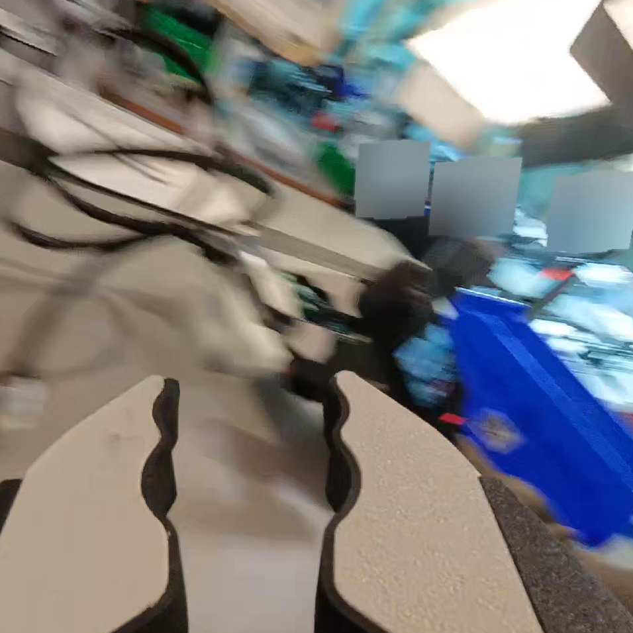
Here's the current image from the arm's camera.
### What's the depth of the spot at (324, 118) in this frame (cm)?
493.4 cm.

### Which sits closer to the camera, the blue bin seen at (540, 404) or the small pale connector seen at (10, 404), in this frame?
The small pale connector.

### From the small pale connector seen at (10, 404), how far is the blue bin seen at (540, 404) (cm)?
50.8 cm.

### i need the depth for the spot at (561, 48)
I need it in cm.
75.7 cm.

